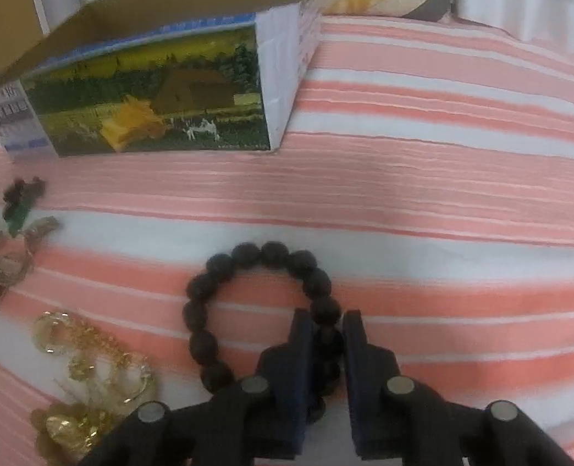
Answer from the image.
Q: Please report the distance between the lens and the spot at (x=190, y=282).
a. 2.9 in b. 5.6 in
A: b. 5.6 in
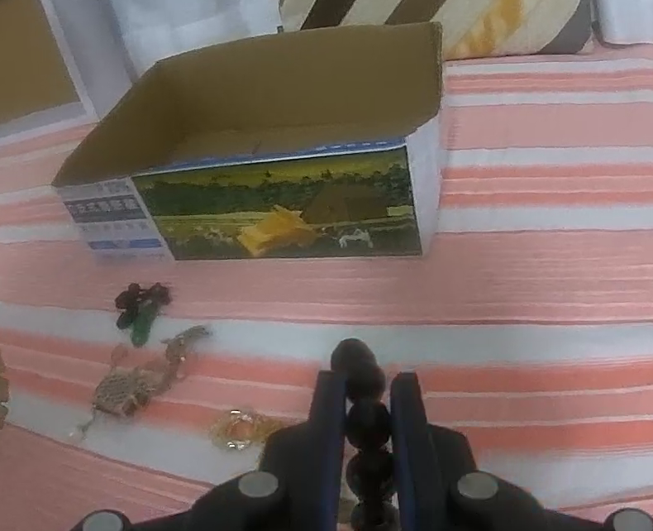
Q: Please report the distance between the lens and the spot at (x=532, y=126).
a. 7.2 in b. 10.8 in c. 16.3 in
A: c. 16.3 in
